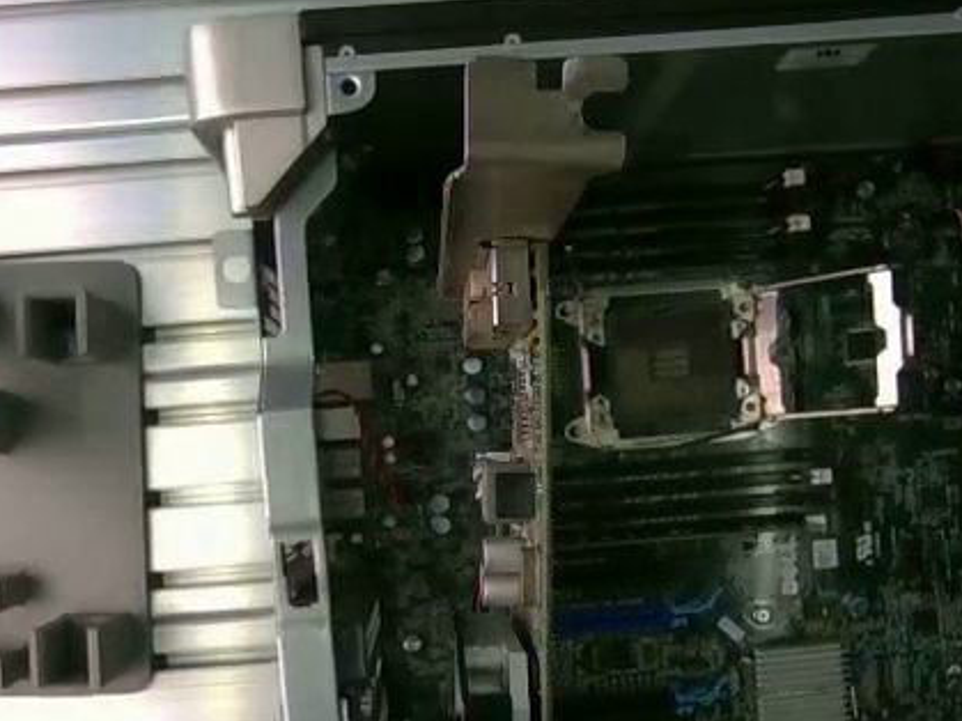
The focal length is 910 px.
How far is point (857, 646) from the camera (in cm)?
42.9
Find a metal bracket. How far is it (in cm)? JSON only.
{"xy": [258, 115], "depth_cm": 27.1}
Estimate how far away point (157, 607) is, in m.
0.44
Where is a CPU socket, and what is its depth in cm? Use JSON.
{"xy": [687, 361], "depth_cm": 42.2}
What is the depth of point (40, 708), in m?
0.45
